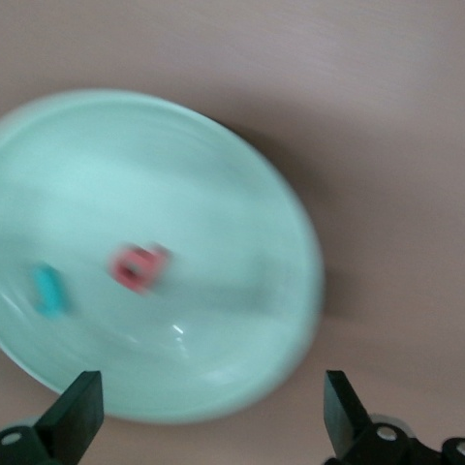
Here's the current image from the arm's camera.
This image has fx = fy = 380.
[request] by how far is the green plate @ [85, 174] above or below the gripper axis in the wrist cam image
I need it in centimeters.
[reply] 9.2 cm up.
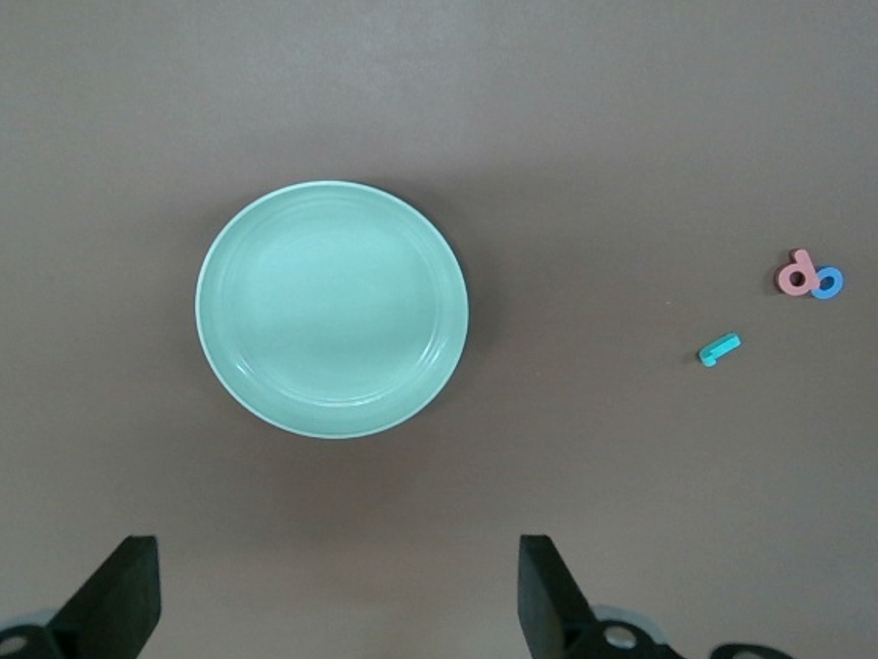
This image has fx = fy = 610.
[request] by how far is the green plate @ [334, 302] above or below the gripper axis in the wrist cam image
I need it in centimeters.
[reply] 4.8 cm up.
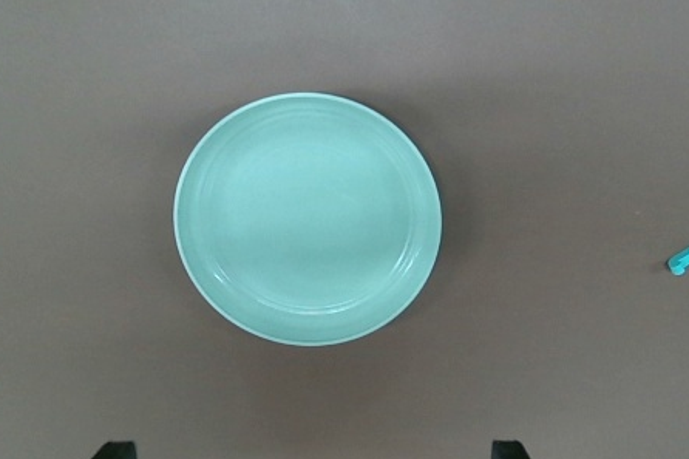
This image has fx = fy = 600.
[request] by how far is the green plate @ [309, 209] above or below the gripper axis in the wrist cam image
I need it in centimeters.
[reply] 5.0 cm up.
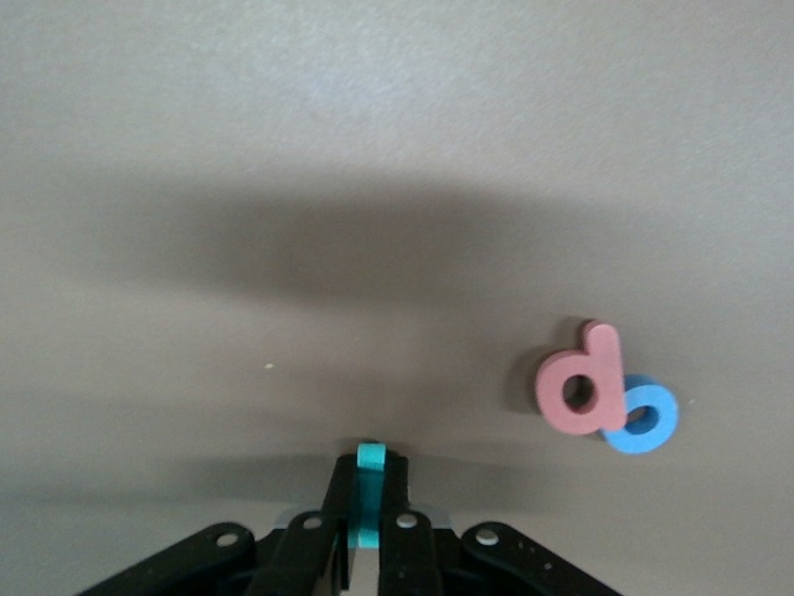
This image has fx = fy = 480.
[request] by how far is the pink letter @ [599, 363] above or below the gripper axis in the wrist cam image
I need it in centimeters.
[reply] 4.7 cm up.
